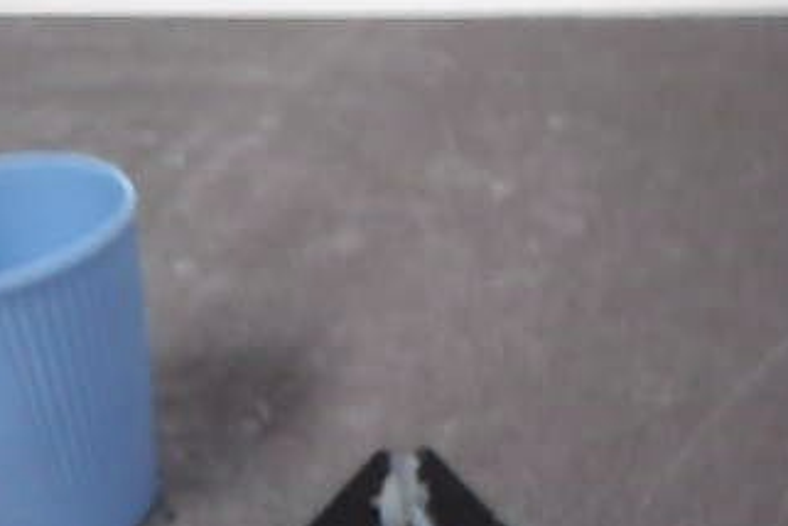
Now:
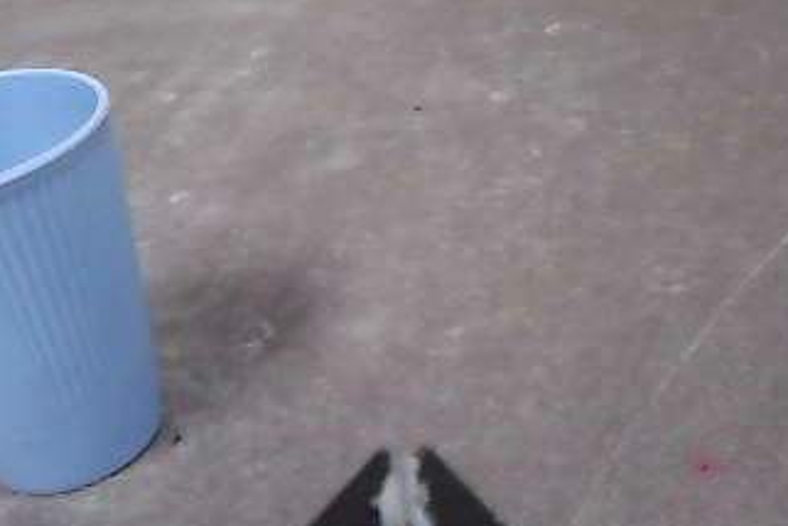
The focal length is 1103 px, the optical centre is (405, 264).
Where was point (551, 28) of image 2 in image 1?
[554, 122]
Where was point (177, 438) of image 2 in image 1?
[171, 518]
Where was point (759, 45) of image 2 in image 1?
[755, 156]
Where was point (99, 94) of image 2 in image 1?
[126, 190]
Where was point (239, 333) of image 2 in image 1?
[236, 412]
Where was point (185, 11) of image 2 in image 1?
[198, 73]
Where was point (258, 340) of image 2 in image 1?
[255, 421]
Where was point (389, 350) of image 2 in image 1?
[382, 441]
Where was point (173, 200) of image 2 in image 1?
[177, 268]
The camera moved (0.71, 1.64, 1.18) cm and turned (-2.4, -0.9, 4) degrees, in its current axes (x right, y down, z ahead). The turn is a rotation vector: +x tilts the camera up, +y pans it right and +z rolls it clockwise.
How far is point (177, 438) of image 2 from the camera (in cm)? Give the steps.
Same point in image 1: (171, 518)
Lens distortion: small
With the camera's turn undone = (171, 518) rotated by (2.4, 0.9, -4) degrees = (207, 484)
Parallax in y = 484 - 438 = 46 px
Pixels from centre = 484 - 264 = 220 px
Depth = (focal length * move down - pixels from centre * move ahead) / parallax = (1103 * 1.64 - 220 * 1.18) / 46 = (1808.92 - 259.6) / 46 = 1549.32 / 46 = 33.7 cm
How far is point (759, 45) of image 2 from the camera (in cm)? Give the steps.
Same point in image 1: (755, 156)
Lens distortion: small
With the camera's turn undone = (755, 156) rotated by (2.4, 0.9, -4) degrees = (766, 83)
Parallax in y = 83 - 45 = 38 px
Pixels from centre = 83 - 264 = -181 px
Depth = (focal length * move down - pixels from centre * move ahead) / parallax = (1103 * 1.64 - (-181) * 1.18) / 38 = (1808.92 - (-213.58)) / 38 = 2022.5 / 38 = 53.2 cm
